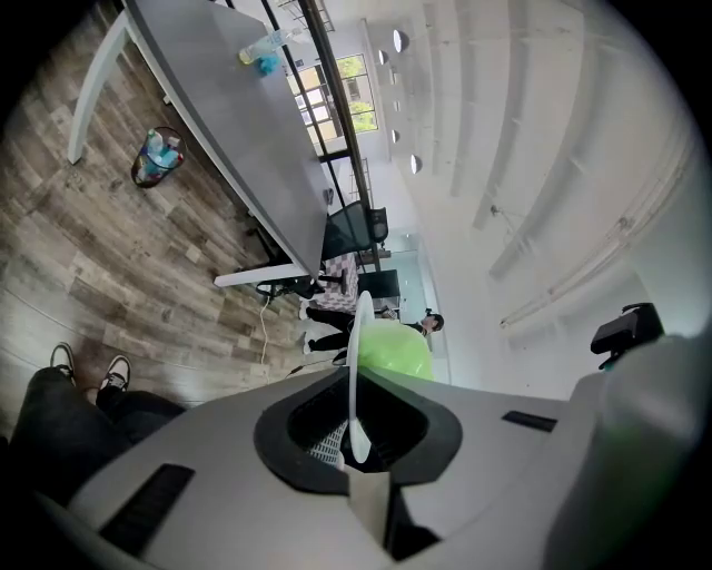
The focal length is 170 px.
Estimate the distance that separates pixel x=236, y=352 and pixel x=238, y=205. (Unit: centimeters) That's roughly 103 centimeters.
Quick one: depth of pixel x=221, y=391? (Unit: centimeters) Looks like 73 centimeters.
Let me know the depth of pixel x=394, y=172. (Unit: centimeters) Its depth is about 507 centimeters.
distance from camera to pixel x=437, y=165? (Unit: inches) The camera is 160 inches from pixel x=437, y=165.
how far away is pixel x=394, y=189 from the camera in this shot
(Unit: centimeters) Somewhere near 485 centimeters.
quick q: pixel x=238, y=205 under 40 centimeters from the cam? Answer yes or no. no
